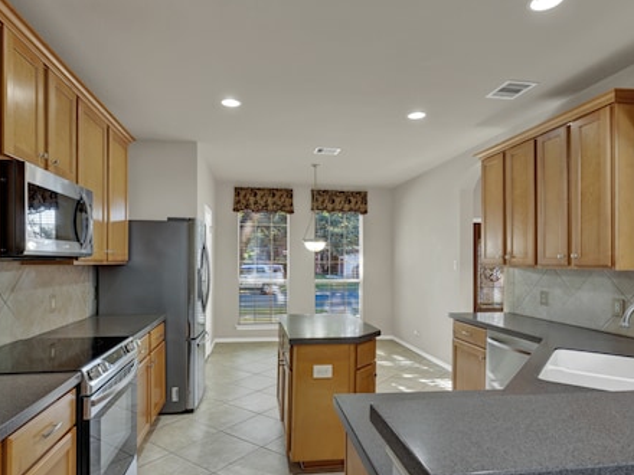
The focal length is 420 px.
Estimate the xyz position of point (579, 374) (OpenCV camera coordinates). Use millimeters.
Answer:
(1292, 679, 2037)

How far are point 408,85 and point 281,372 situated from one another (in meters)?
2.34

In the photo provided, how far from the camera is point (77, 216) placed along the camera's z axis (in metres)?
2.43

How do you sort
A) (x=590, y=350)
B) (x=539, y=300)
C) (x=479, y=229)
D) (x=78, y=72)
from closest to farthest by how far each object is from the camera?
(x=590, y=350) → (x=78, y=72) → (x=539, y=300) → (x=479, y=229)

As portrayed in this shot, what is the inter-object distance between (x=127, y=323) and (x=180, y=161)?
1817 millimetres

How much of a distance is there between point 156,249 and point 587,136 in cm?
333

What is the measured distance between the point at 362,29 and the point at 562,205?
1.73 m

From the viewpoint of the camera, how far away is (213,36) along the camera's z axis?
7.49 ft

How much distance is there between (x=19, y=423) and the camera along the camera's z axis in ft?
4.38

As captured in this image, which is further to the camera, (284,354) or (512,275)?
(512,275)

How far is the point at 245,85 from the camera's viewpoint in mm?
2918

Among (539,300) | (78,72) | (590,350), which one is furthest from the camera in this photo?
(539,300)

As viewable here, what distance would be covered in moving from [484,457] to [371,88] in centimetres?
270

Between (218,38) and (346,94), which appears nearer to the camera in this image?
(218,38)

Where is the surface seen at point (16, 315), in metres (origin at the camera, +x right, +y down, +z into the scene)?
(-1.77, 0.47, 2.44)

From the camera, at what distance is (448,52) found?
244 centimetres

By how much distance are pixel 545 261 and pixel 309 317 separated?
1.90 m

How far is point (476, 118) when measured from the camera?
362 cm

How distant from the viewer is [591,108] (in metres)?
2.54

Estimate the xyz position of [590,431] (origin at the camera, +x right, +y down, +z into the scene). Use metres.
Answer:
(0.48, 0.34, 0.73)

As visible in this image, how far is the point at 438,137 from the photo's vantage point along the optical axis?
4197 mm

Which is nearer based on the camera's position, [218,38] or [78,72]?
[218,38]

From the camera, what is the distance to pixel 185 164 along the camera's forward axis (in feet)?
14.1
